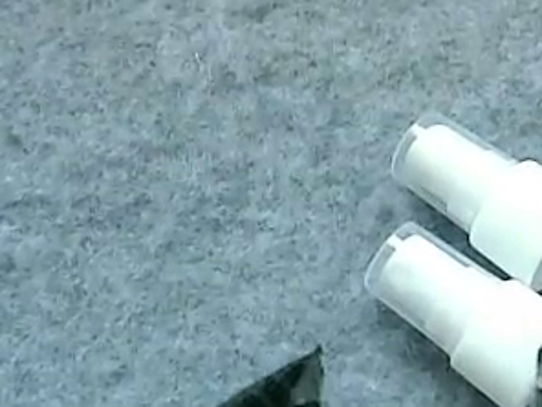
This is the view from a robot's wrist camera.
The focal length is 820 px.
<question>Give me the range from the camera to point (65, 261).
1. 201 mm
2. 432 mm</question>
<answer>1</answer>
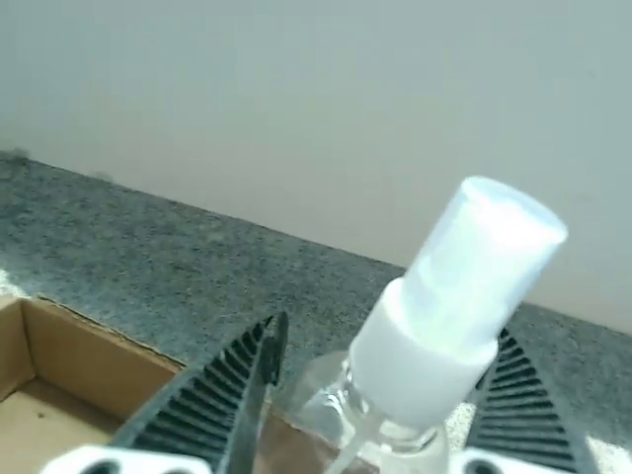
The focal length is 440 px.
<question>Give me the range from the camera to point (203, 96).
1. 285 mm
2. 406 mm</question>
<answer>1</answer>
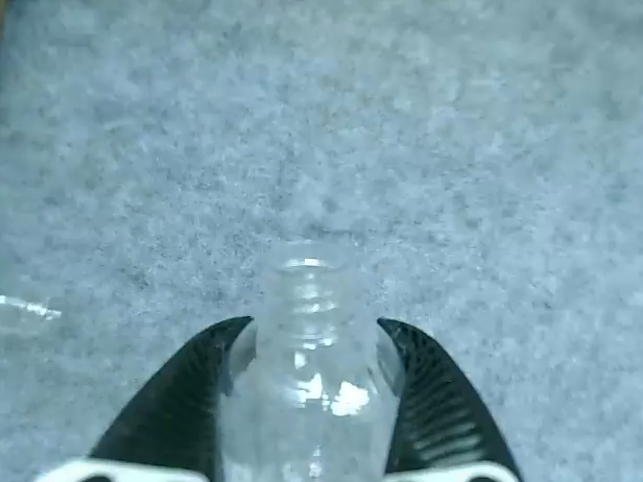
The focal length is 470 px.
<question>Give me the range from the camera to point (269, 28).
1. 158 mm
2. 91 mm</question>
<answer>1</answer>
